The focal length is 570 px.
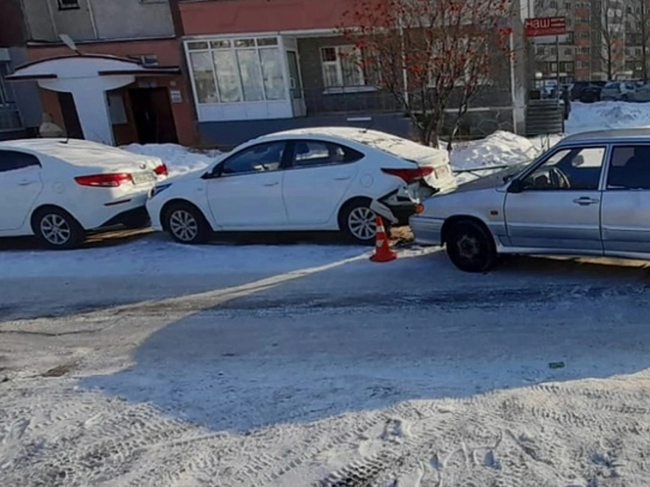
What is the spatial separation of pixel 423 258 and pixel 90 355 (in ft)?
12.5

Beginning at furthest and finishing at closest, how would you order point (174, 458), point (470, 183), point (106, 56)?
point (106, 56), point (470, 183), point (174, 458)

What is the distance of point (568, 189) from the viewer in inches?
220

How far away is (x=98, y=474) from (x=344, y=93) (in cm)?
1902

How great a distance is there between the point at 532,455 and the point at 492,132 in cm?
1765

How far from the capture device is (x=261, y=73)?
781 inches

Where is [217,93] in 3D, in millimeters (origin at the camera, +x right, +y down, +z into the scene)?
(-3792, -5292, 20213)

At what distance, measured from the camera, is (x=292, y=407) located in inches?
147

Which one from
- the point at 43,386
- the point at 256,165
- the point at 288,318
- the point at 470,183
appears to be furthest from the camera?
the point at 256,165

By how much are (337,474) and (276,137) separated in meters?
5.62

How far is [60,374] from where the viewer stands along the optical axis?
4598 millimetres

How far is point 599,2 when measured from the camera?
61.4 metres

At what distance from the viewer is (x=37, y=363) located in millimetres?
4883

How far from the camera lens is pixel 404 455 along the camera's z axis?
315 cm

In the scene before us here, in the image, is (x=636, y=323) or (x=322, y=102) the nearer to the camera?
(x=636, y=323)

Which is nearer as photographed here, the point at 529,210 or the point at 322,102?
the point at 529,210

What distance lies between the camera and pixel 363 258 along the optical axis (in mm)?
7054

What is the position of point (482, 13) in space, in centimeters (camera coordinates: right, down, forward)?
(355, -521, 1278)

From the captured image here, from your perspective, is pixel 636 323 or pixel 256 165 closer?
pixel 636 323

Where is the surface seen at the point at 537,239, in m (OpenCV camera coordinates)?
(2.19, -0.04, 5.81)

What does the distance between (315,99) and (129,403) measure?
18.4m

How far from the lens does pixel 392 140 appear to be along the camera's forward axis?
814 centimetres

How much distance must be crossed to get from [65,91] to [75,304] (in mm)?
16223
